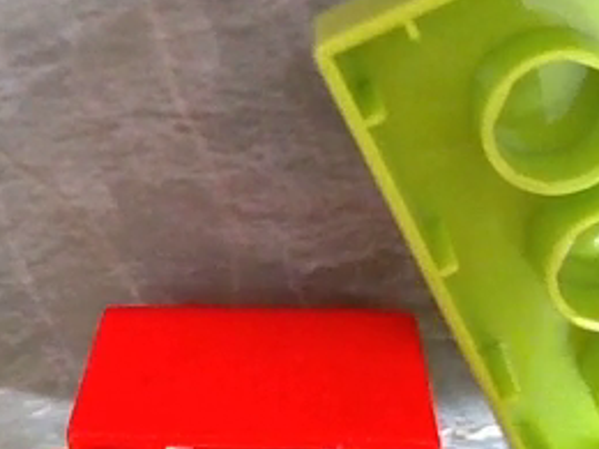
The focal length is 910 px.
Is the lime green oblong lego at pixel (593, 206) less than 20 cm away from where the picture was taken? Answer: yes
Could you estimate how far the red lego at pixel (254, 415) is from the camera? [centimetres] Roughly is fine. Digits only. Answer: 8
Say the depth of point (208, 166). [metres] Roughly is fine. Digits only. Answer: 0.09
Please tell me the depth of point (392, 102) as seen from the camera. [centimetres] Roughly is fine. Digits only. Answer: 8
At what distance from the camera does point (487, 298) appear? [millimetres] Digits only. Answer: 87
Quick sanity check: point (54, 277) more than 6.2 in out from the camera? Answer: no
